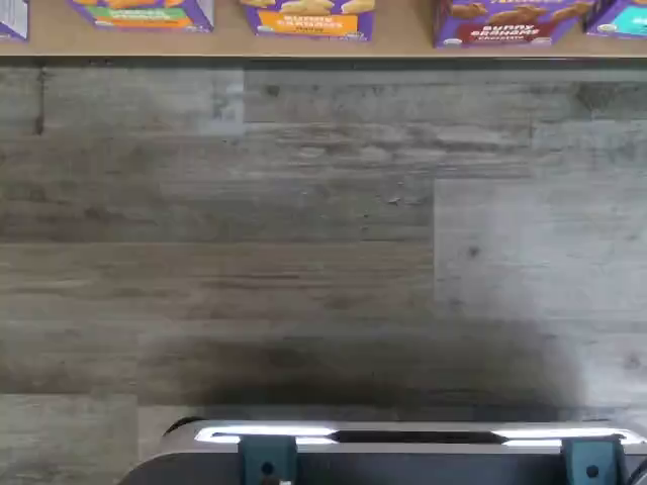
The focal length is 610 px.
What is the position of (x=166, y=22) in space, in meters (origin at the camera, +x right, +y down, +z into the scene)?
(-0.187, -0.260, 0.692)

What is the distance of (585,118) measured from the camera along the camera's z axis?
2.568ft

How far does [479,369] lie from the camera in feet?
2.587

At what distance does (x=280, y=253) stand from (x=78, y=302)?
0.271 meters

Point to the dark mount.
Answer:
(268, 458)

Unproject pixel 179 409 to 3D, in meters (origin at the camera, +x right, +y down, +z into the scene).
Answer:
(-0.199, 0.203, 0.798)

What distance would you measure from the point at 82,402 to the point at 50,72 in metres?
0.433

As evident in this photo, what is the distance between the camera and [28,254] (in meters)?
0.801

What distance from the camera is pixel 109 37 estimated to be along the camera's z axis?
0.725 m

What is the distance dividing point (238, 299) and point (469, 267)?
0.304m

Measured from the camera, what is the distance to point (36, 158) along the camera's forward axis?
2.626ft

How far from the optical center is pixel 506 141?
0.785m

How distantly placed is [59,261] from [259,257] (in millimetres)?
261

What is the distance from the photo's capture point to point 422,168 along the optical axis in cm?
78.8

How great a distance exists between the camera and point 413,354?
790 mm
